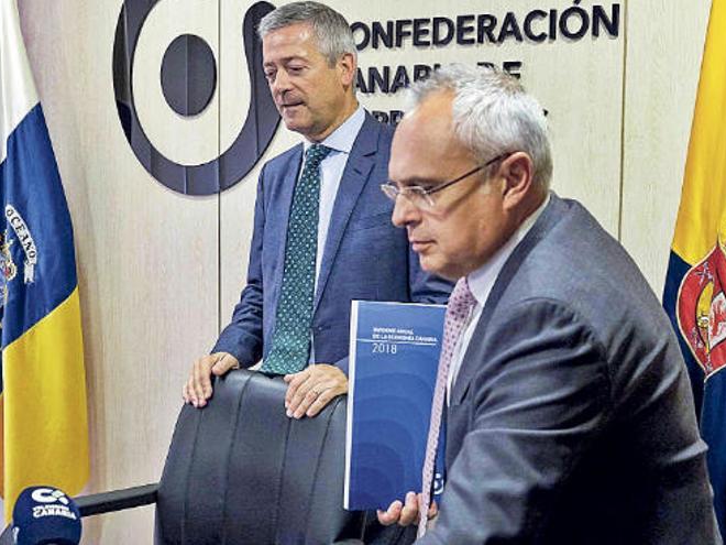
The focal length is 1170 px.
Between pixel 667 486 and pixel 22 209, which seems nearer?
pixel 667 486

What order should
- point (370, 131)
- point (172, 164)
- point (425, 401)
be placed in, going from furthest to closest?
point (172, 164)
point (370, 131)
point (425, 401)

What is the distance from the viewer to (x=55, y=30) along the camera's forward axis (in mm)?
4393

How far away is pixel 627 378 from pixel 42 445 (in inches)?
124

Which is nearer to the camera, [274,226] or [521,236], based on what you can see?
[521,236]

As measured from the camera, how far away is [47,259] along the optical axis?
420 centimetres

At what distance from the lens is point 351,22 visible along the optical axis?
3625 mm

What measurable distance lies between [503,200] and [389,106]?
6.60ft

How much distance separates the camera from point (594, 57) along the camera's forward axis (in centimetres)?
318

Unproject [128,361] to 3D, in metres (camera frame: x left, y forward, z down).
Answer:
(0.86, 4.31, 0.33)

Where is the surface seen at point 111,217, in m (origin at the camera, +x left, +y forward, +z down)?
(0.92, 4.29, -0.20)

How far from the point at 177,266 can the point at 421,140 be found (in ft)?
8.70

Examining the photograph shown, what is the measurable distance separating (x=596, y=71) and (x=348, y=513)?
1.52m

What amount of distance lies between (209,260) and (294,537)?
5.96 feet

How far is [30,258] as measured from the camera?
421cm

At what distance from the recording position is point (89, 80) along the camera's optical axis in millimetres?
4306

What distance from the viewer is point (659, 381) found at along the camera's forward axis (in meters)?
1.51

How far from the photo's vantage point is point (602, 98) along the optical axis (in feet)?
10.4

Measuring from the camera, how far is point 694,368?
9.34ft

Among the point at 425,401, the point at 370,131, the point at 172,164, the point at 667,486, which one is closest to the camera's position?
the point at 667,486

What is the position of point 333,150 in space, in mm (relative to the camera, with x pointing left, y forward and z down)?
(72, 2893, -301)

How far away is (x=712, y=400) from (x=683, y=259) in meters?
0.36

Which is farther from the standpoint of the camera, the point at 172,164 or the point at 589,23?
the point at 172,164
